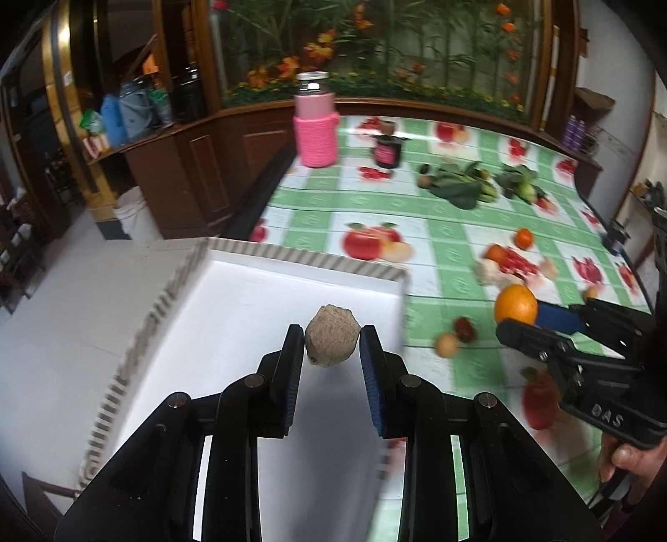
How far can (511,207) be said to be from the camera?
381mm

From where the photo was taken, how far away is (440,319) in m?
0.24

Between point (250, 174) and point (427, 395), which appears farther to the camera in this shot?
point (250, 174)

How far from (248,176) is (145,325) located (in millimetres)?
1374

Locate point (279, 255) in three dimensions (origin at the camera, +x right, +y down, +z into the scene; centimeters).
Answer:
(-5.3, -1.8, 26.5)

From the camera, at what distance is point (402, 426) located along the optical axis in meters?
0.07

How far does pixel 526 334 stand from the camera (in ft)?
0.39

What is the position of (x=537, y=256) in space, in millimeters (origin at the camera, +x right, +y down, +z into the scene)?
(314, -24, 297)

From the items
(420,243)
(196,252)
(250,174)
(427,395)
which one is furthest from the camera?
(250,174)

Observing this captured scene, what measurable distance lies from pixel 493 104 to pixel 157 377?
1.66m

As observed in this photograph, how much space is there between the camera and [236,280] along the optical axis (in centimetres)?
26.9

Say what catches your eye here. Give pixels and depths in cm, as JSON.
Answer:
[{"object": "striped-rim tray", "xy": [300, 256], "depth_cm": 26.1}, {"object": "pink-sleeved bottle", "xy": [315, 125], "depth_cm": 39.7}, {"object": "rough brown fruit", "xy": [332, 335], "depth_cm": 11.5}, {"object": "small brown fruit", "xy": [446, 345], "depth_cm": 20.3}, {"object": "dark jar", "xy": [388, 151], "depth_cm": 43.6}]

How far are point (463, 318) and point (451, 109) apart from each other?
4.138 feet

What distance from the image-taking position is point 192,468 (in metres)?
0.05

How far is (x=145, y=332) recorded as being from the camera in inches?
7.54

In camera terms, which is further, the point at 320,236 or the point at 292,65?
the point at 292,65

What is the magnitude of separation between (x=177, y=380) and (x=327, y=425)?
0.14m

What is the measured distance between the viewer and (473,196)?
14.64 inches
